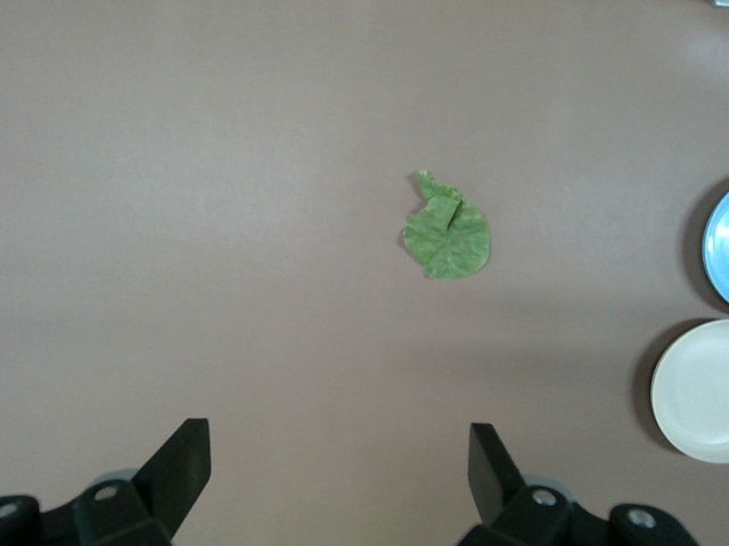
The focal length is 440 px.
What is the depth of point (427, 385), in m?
0.62
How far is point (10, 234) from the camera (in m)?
0.60
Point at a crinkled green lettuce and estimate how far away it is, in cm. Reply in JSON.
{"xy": [448, 228], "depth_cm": 58.8}
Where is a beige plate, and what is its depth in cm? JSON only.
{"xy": [697, 393], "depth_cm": 60.5}
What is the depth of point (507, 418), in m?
0.62
